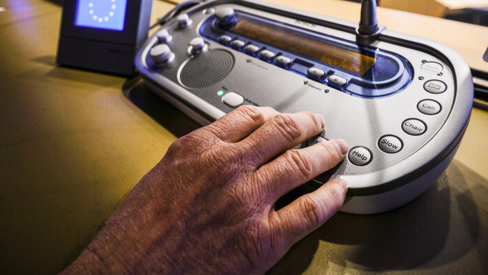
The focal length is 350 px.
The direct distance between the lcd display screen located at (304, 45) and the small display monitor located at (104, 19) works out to 23.0 centimeters.
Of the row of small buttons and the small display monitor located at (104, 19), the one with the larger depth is the small display monitor.
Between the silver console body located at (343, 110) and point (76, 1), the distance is 33.0 centimeters.
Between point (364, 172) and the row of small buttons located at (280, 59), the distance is 13.4 centimeters.
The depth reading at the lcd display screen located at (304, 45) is 33.8 centimeters.
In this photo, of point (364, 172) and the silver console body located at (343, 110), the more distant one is the silver console body located at (343, 110).
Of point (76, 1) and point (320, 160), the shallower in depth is point (320, 160).
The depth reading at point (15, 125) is 33.9 centimeters.
